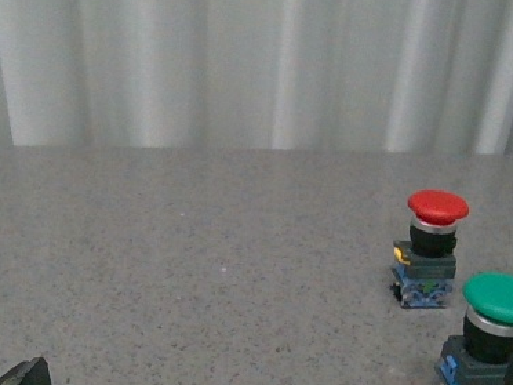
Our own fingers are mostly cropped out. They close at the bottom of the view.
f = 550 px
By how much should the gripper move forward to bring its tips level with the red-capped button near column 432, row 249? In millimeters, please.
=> 245 millimeters.
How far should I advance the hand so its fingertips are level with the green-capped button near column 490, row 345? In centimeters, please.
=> 13.8 centimeters.
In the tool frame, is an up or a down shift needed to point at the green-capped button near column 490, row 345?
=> Down.
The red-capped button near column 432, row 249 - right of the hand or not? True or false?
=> True.
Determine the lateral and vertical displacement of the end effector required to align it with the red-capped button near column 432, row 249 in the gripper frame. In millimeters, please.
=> Right by 136 millimeters; down by 112 millimeters.
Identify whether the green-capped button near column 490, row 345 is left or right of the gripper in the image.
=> Right.
